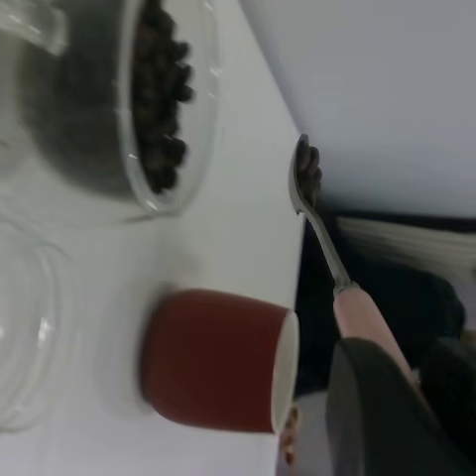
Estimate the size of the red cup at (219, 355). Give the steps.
Real size: about 8.5 cm
Opposite edges: (209, 427), (229, 295)
Size in the image = sqrt((229 - 209)^2 + (427 - 295)^2) = 134 px
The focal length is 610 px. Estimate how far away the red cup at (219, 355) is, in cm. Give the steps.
Depth = focal length * real size / size in the image = 610 * 8.5 / 134 = 38.7 cm
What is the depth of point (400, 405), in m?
0.10
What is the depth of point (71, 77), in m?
0.18
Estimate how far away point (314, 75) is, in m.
0.68
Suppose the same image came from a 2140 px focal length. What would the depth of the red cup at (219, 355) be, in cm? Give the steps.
Depth = focal length * real size / size in the image = 2140 * 8.5 / 134 = 135.7 cm
